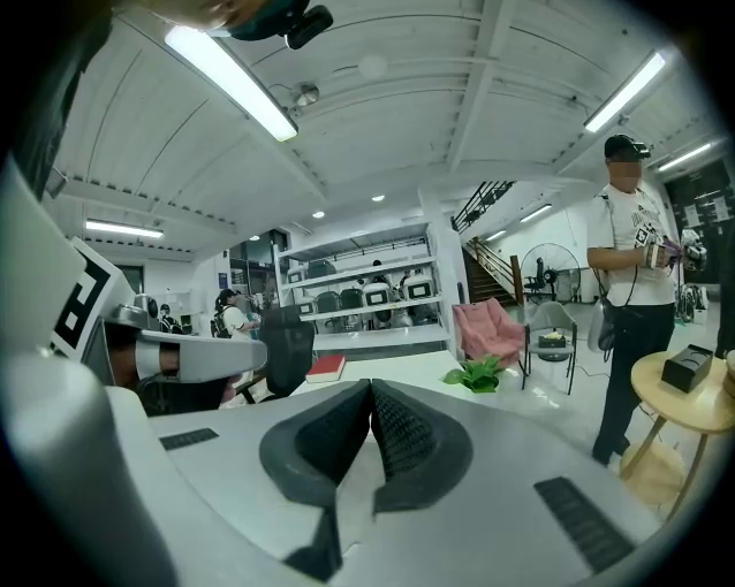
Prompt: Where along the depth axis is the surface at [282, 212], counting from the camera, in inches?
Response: about 105.8 in

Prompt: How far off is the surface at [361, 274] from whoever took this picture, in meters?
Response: about 1.930 m

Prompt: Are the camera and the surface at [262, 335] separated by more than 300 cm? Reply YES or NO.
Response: NO

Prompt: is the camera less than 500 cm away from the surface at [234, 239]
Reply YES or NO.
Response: YES

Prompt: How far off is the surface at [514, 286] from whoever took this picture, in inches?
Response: about 147.3 in

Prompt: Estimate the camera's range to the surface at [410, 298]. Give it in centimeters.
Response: about 182.3 cm

